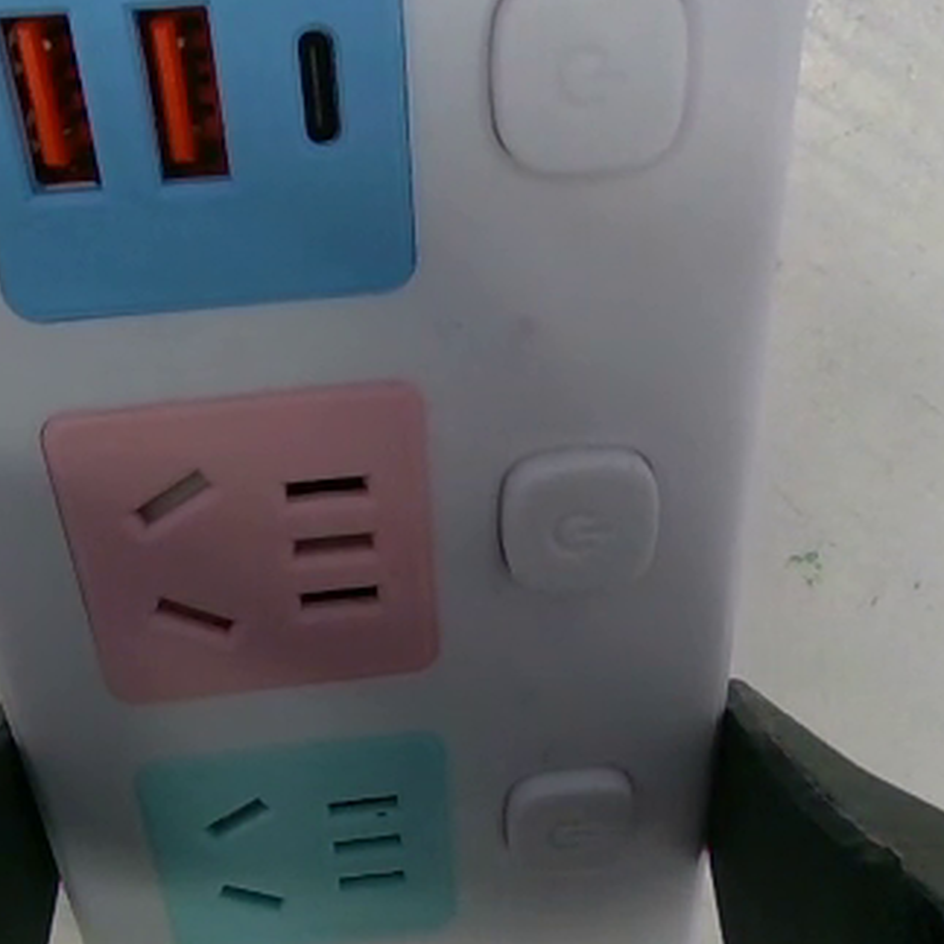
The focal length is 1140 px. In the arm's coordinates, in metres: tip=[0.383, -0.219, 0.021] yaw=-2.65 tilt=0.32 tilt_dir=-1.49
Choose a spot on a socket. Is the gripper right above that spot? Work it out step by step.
Socket: at (246, 533)
Going straight down, the gripper lands at: (400, 700)
Error right in the image ≈ -0.016 m
Error up in the image ≈ 0.042 m
Image right, in the arm's axes = (cos(yaw), sin(yaw)) = (cos(-2.65), sin(-2.65)) = (-0.882, -0.472)
Image up, in the arm's axes = (-sin(yaw), cos(yaw)) = (0.472, -0.882)
Move = error right × image right + error up × image up = -0.016 × (-0.882, -0.472) + 0.042 × (0.472, -0.882) = (0.034, -0.029) m
Target = tip + move = (0.383, -0.219) + (0.034, -0.029) = (0.417, -0.248) m
Distance to move = √(0.034² + (-0.029)²) = 0.045 m
Lined up (within 0.02 m)? 0.045 ≥ 0.02, so no
